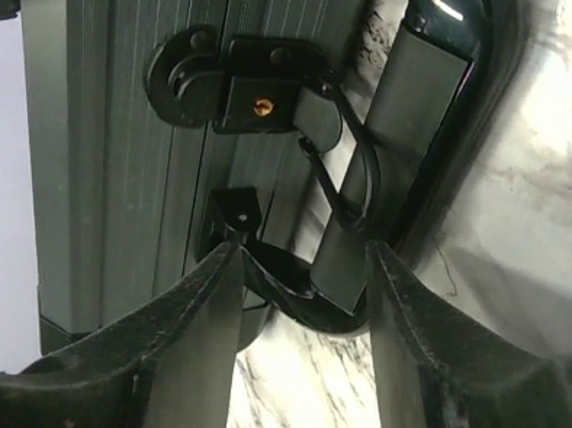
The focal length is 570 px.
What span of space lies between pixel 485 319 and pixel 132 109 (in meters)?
0.11

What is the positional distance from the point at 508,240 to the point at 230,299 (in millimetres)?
68

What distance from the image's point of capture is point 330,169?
0.19 m

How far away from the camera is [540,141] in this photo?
0.12 metres

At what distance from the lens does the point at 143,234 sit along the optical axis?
20.4 centimetres

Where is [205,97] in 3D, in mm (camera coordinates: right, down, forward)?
(-22, -33, 160)

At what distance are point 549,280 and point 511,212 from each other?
0.059ft

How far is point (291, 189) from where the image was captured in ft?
0.69

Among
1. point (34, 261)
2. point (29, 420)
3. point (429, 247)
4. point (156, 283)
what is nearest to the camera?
point (29, 420)

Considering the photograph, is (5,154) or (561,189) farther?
(5,154)

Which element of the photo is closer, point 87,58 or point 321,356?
point 87,58

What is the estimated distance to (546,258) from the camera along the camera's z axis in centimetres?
12.2

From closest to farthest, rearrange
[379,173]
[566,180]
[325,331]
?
[566,180] < [379,173] < [325,331]

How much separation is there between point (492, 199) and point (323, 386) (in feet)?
0.42

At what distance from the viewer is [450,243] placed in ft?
0.50

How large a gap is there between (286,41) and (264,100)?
1.8cm

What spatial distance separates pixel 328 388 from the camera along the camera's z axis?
0.23m

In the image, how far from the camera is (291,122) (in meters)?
0.17

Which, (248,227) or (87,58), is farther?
(248,227)

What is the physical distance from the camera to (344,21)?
167 millimetres

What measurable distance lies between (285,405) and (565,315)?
18.3 cm

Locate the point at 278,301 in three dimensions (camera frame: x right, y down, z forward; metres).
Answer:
(-0.002, 0.029, 0.195)

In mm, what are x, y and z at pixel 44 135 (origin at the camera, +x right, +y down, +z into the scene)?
(-72, -24, 175)
